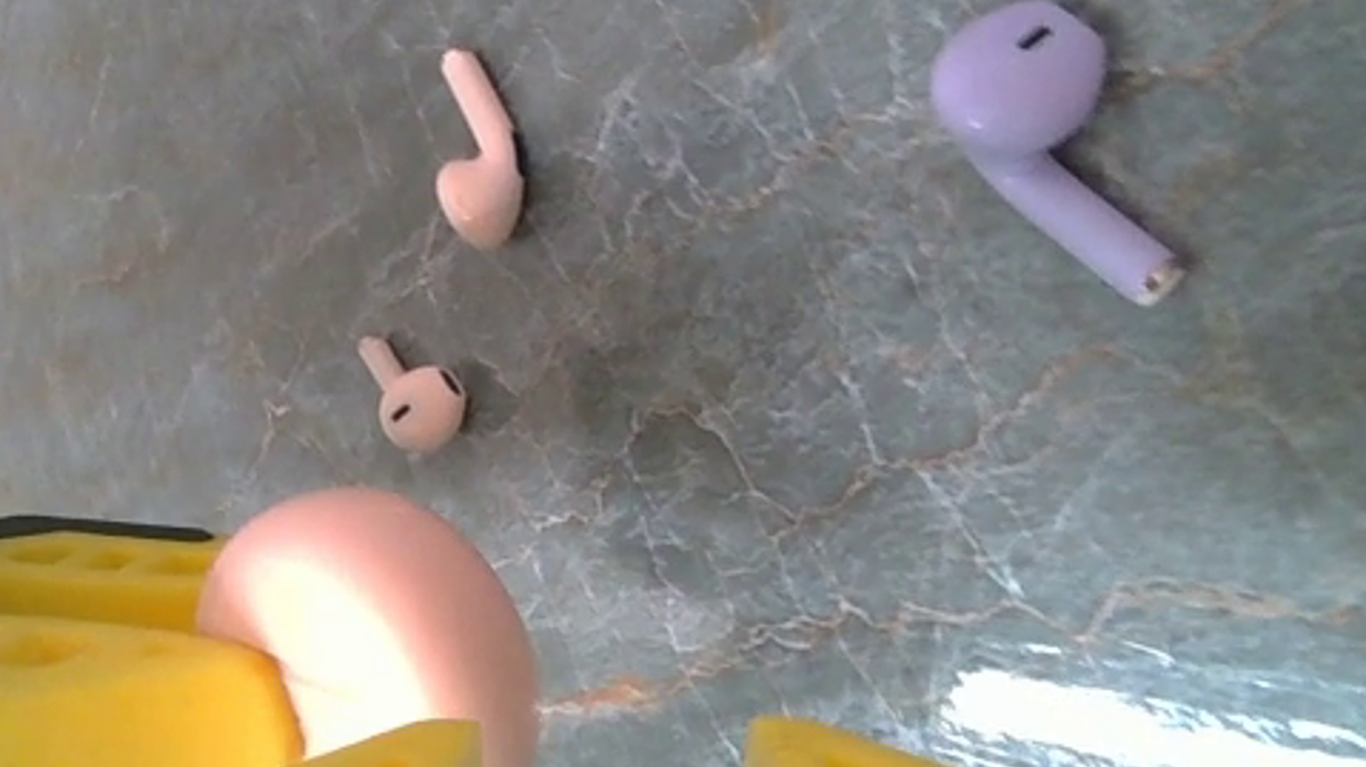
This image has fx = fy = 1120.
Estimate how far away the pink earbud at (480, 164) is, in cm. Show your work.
Physical size ≈ 3.1 cm
Edges: (480, 64), (480, 249)
Apparent size = 249 - 64 = 185 px
Depth = focal length · physical size / apparent size = 1120 · 3.1 / 185 = 18.8 cm
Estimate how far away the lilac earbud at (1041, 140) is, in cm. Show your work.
Physical size ≈ 2.7 cm
Edges: (996, 10), (1085, 262)
Apparent size = √((1085 - 996)² + (262 - 10)²) = 267 px
Depth = focal length · physical size / apparent size = 1120 · 2.7 / 267 = 11.3 cm
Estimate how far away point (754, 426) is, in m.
0.157
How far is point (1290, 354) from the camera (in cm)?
10.4
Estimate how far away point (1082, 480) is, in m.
0.122
